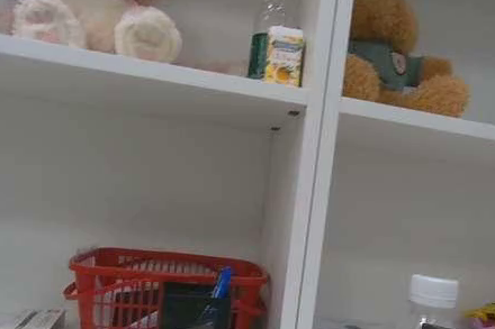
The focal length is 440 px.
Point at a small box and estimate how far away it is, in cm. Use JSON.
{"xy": [286, 42], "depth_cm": 52.1}
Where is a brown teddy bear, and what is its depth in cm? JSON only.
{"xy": [384, 3], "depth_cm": 63.1}
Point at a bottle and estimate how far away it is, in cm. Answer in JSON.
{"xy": [433, 295], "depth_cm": 29.8}
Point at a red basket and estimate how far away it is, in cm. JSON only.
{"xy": [118, 284], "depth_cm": 51.0}
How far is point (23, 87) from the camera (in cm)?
56.5
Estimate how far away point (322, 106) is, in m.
0.494
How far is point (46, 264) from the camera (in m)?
0.659
